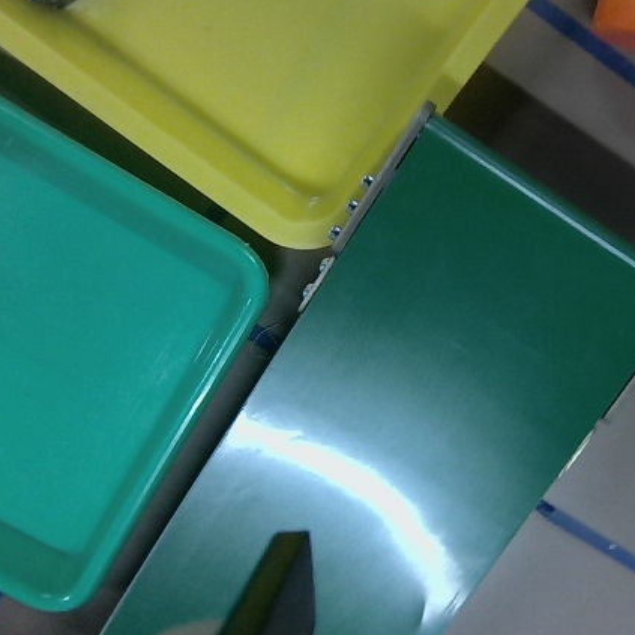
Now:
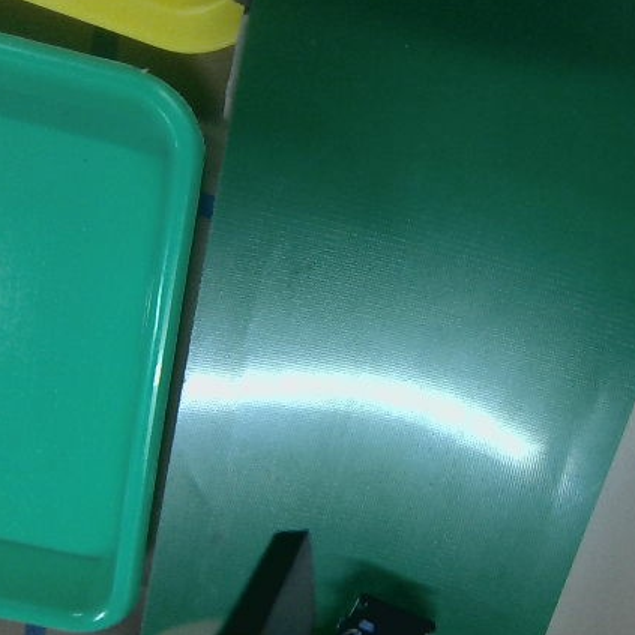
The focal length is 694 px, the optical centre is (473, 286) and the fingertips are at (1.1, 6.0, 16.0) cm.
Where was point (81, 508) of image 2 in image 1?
[72, 513]
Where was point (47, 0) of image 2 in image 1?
[196, 188]
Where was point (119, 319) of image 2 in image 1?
[158, 384]
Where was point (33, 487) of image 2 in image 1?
[41, 488]
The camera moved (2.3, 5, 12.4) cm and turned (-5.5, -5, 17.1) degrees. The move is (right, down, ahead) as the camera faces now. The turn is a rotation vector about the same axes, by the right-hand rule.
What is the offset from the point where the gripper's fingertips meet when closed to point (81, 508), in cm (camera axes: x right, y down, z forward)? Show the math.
Same point in image 1: (72, 513)
Lens distortion: small
Without the rotation = (72, 513) rotated by (5.5, 5, -17.1) degrees = (227, 525)
Shift in x = 227 - 81 = 146 px
Pixels from centre = 227 - 473 = -246 px
Depth = (focal length × move right - pixels from centre × move ahead) / shift = (694 × 2.3 - (-246) × 12.4) / 146 = (1596.2 - (-3050.4)) / 146 = 4646.6 / 146 = 31.8 cm
Right of the camera = (x - centre x) × depth / focal length = (81 - 473) × 31.8 / 694 = -18.0 cm
Down from the camera = (y - centre y) × depth / focal length = (508 - 286) × 31.8 / 694 = 10.2 cm
Offset = (right, down, depth) - fingertips = (-18.0, 10.2, 31.8) - (1.1, 6.0, 16.0) = (-19.1, 4.2, 15.8) cm
Would closing now pinch that exact spot? no
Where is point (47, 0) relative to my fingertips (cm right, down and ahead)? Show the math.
Same point in image 1: (196, 188)
Lens distortion: small
Without the rotation = (196, 188) rotated by (5.5, 5, -17.1) degrees = (235, 200)
Shift in y = 200 - 0 = 200 px
Pixels from centre = 200 - 286 = -86 px
Depth = (focal length × move down - pixels from centre × move ahead) / shift = (694 × 5 - (-86) × 12.4) / 200 = (3470 - (-1066.4)) / 200 = 4536.4 / 200 = 22.7 cm
Right of the camera = (x - centre x) × depth / focal length = (47 - 473) × 22.7 / 694 = -13.9 cm
Down from the camera = (y - centre y) × depth / focal length = (0 - 286) × 22.7 / 694 = -9.4 cm
Offset = (right, down, depth) - fingertips = (-13.9, -9.4, 22.7) - (1.1, 6.0, 16.0) = (-15.0, -15.4, 6.7) cm
Would closing now pinch that exact spot? no
